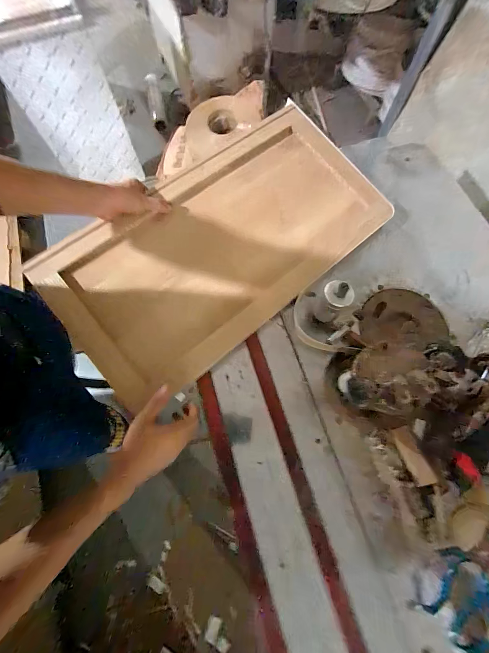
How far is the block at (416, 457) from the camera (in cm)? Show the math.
Edges: (397, 428), (428, 486)
Actual size ≈ 12.1 cm
Size in pixels = √((428 - 397)² + (486 - 428)²) = 66 px
Focal length ≈ 270 px
Distance = focal length · actual size / size in pixels = 270 · 12.1 / 66 = 49.5 cm
